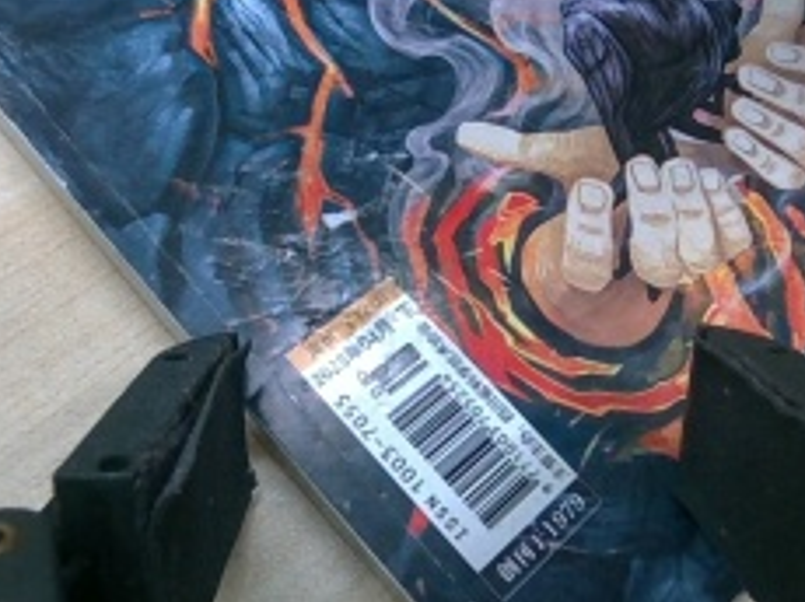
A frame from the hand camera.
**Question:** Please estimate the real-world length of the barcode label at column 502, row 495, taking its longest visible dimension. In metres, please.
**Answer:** 0.043 metres end to end.

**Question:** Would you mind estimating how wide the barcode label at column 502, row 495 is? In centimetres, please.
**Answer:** Around 1.9 centimetres, I'd say.

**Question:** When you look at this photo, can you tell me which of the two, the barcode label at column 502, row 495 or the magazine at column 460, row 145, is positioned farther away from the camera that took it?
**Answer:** The magazine lies farther out.

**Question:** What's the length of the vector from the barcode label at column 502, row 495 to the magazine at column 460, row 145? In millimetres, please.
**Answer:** I get 59 millimetres.

